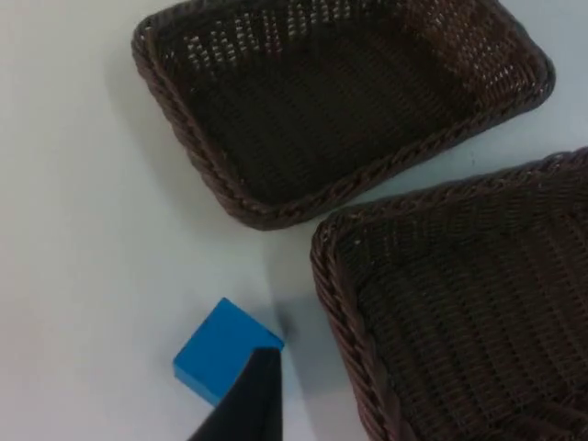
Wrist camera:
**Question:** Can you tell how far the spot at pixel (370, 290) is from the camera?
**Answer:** 40.2 centimeters

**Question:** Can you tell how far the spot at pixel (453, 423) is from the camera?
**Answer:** 37.0 centimeters

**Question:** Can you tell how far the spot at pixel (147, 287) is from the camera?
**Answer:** 39.4 centimeters

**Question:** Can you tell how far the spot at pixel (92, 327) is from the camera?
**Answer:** 37.7 centimeters

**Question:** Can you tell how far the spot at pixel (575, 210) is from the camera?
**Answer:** 45.6 centimeters

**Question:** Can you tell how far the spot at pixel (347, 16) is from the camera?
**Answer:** 49.7 centimeters

